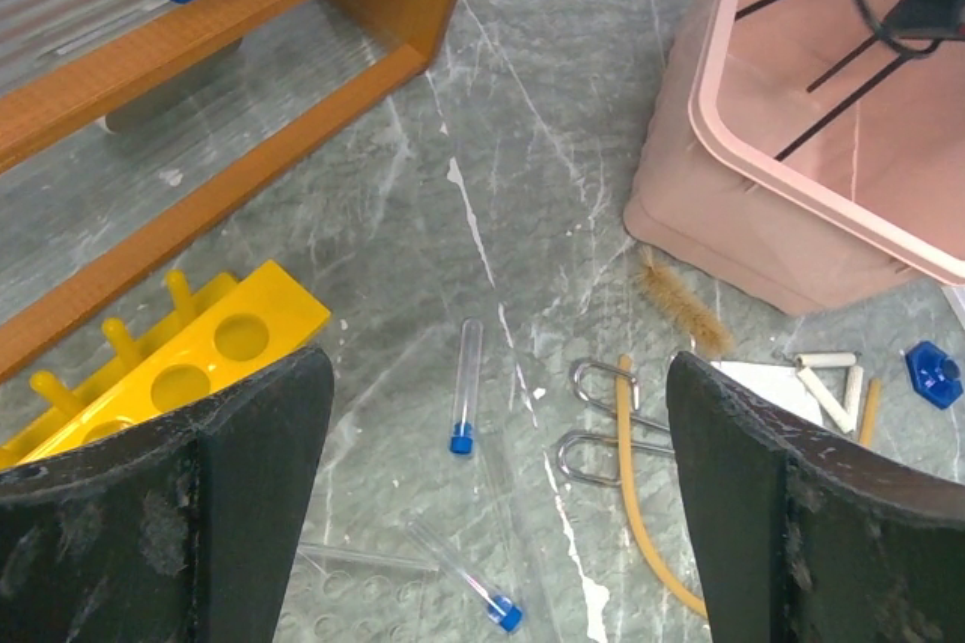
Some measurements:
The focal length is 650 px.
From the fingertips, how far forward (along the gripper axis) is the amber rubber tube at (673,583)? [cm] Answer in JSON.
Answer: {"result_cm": 2.7}
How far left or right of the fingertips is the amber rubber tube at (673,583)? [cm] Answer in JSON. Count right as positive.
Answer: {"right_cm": 9.6}
